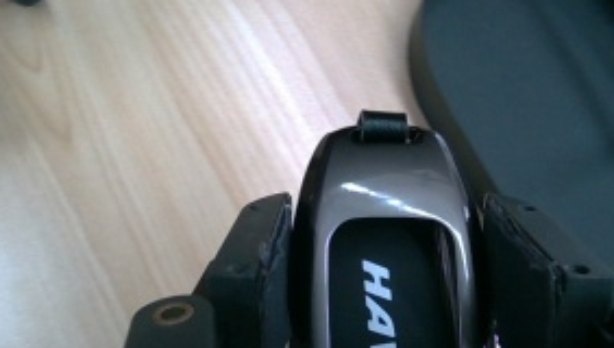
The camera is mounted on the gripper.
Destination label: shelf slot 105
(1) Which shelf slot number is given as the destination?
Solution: Slot 105
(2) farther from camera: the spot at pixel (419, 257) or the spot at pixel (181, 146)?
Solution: the spot at pixel (181, 146)
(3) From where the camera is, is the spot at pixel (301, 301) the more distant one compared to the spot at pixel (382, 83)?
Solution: nope
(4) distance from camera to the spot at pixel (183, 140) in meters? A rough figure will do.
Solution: ~0.24 meters
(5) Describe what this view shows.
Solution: Two black gripper fingers are on either side of a glossy dark grey object with a black middle panel, white lettering and a small black loop at its end. Below is a light wood-grain surface, and a dark item with a curved edge is on the right.
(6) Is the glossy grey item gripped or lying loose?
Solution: Gripped between the fingers
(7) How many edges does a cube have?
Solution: 12 edges
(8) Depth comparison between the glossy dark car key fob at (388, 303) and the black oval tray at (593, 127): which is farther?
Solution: the black oval tray
